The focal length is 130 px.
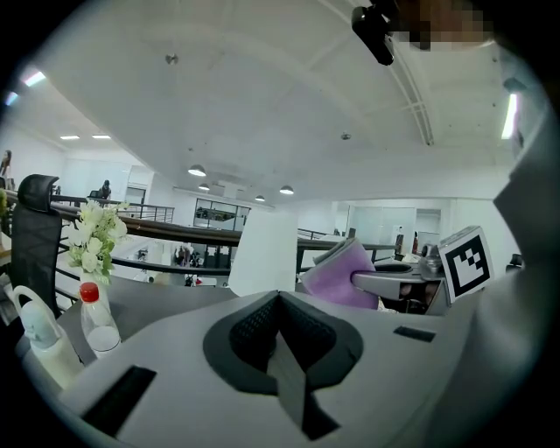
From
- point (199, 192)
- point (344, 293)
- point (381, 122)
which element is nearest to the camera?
point (344, 293)

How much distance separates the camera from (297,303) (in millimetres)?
87

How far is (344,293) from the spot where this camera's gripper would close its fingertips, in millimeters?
142

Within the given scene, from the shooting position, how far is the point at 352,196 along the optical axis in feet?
11.312

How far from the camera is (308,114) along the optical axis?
236.6 cm

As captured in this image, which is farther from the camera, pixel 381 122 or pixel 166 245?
pixel 166 245

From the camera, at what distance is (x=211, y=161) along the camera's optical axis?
430.4 cm

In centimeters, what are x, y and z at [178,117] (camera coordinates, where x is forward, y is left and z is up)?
(219.5, 244.8, 257.6)

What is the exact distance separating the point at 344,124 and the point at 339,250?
347.7 centimetres

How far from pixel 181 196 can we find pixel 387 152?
8.238 m

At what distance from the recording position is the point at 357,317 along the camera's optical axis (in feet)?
0.200

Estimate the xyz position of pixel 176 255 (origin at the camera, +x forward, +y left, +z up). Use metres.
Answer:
(4.876, 4.586, -1.402)

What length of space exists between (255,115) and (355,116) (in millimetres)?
2219

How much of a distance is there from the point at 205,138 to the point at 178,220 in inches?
167.12

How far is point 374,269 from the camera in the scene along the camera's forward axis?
0.182 metres

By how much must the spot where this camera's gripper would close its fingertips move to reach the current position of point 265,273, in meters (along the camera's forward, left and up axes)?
(0.127, 0.035, -0.040)

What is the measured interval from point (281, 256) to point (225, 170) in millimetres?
5754

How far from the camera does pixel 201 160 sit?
417.0cm

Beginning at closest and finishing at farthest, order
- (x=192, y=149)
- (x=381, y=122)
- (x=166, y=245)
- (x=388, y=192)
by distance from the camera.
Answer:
(x=381, y=122) < (x=388, y=192) < (x=192, y=149) < (x=166, y=245)

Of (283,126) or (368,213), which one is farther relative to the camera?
(368,213)

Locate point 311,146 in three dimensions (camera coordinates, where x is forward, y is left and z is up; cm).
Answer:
(340.0, -89.2, 220.6)

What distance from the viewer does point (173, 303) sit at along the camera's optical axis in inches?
14.45

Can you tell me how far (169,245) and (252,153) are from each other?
5.112 m

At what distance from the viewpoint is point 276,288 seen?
23.7 cm

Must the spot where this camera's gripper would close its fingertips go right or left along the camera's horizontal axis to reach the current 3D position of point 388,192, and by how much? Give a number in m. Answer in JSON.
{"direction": "right", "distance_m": 2.607}

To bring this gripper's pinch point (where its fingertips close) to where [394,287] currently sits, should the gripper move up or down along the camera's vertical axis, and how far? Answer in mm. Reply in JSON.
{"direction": "down", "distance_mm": 30}

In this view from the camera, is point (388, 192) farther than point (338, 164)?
No
